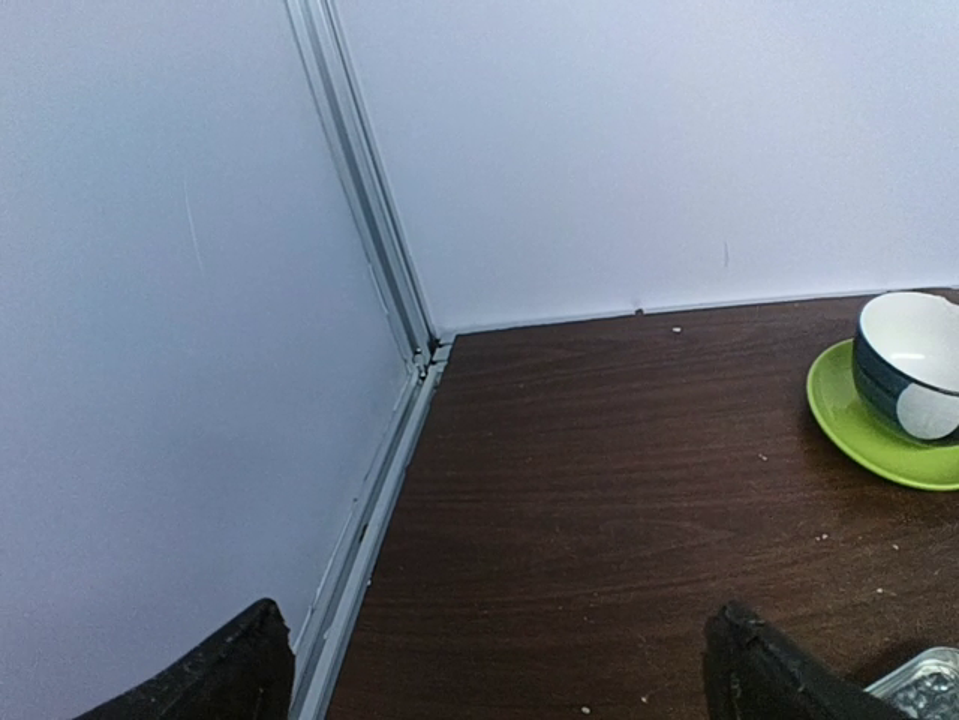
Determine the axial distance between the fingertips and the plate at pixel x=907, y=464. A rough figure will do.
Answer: 0.12 meters
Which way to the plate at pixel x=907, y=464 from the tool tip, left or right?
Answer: right
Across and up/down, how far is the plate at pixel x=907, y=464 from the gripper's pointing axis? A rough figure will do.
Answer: right: 0.25 meters, then down: 0.06 meters
